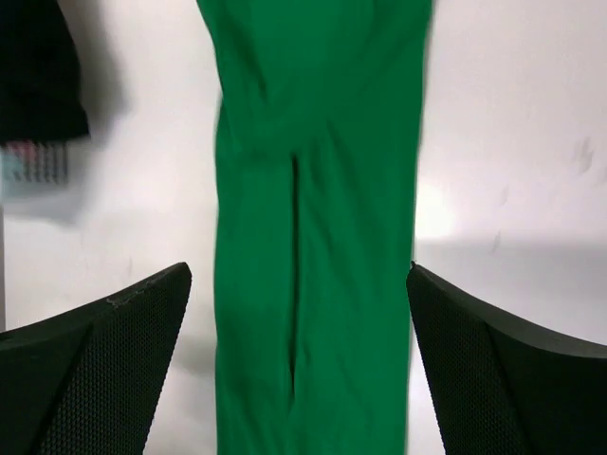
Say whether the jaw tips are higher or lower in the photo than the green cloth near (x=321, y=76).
lower

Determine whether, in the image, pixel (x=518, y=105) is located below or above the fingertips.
above

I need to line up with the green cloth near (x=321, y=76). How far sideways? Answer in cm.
right by 1.3 centimeters

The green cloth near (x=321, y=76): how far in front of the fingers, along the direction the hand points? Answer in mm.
255 millimeters

